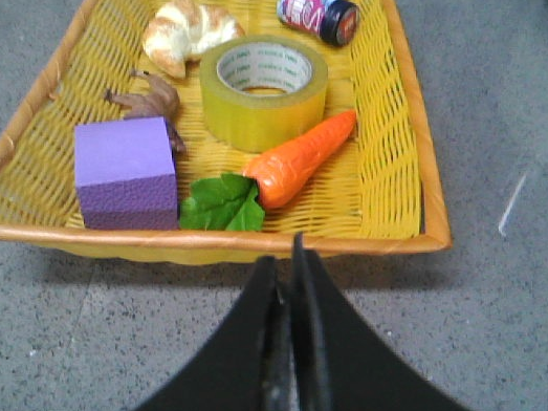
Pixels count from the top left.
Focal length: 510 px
**Question:** Is the yellow basket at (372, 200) located on the left relative to the gripper in this image? (yes/no)
**Answer:** no

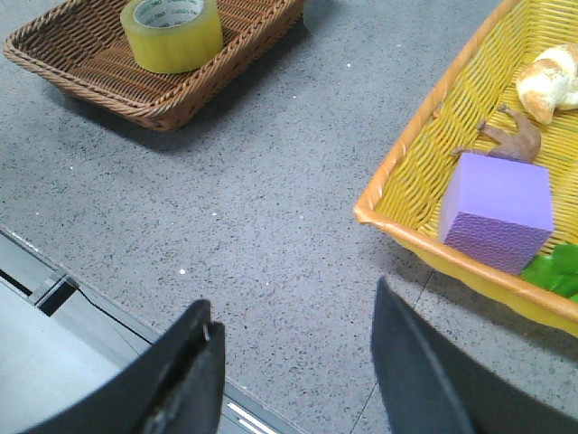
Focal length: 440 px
**Question:** Is the tape located on the left relative to the gripper in this image? (yes/no)
**Answer:** yes

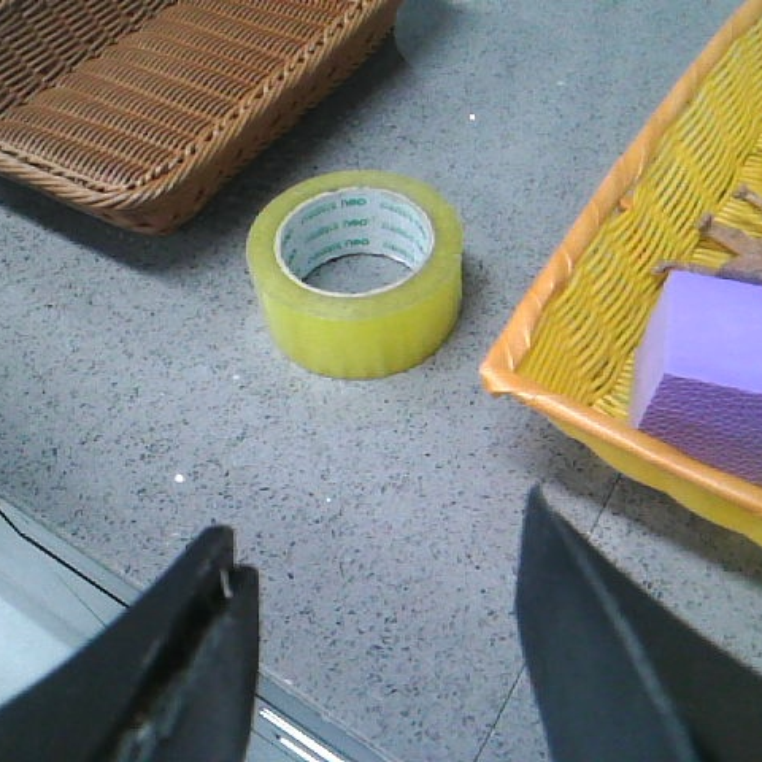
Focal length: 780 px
**Question:** Is the yellow basket at (564, 350) located on the left relative to the gripper in this image? (yes/no)
**Answer:** no

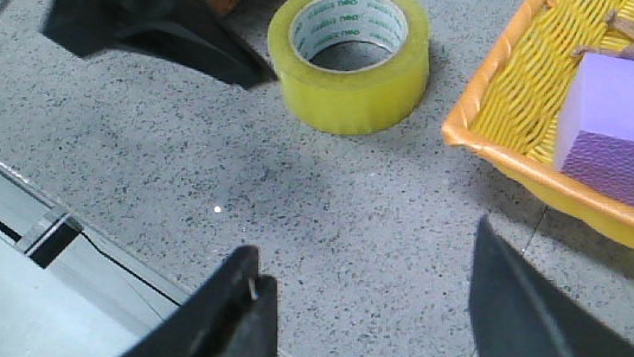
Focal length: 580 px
**Question:** Is the yellow basket at (505, 114) located on the left relative to the gripper in this image? (yes/no)
**Answer:** no

